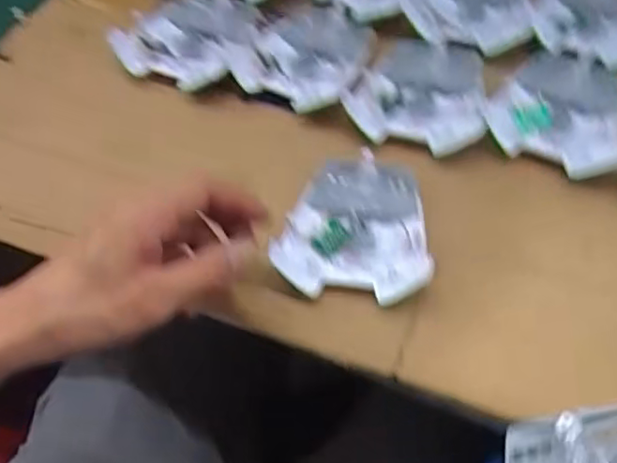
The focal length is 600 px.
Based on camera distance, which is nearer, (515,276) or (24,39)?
(515,276)

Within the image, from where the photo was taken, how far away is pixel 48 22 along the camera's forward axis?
55.5 centimetres

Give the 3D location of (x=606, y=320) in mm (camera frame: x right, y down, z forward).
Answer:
(192, 57, 371)

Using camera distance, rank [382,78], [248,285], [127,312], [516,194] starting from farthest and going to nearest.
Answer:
[382,78] > [516,194] > [248,285] > [127,312]

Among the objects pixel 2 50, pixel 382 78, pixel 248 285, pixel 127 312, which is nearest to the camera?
pixel 127 312

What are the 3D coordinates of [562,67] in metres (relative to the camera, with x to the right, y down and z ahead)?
(0.200, -0.128, 0.478)

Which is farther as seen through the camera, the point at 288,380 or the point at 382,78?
the point at 288,380

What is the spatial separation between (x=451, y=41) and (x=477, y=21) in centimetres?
4.7

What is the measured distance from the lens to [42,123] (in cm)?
50.1

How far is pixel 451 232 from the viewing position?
41.9cm

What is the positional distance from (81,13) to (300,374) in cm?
37.6

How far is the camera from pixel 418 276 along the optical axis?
14.79 inches

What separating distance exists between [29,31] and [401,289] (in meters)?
0.398

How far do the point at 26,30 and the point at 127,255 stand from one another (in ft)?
1.093

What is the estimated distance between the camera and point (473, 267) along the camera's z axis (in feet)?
1.324

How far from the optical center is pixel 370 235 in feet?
1.343

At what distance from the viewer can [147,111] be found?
0.502 meters

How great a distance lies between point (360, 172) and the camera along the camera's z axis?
41.9 centimetres

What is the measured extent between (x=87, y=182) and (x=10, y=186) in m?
0.059

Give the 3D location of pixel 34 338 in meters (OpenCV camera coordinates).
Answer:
(-0.136, 0.054, 0.304)

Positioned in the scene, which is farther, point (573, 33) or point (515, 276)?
point (573, 33)

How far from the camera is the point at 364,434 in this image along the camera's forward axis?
60.1cm

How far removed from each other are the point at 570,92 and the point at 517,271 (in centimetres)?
16.5
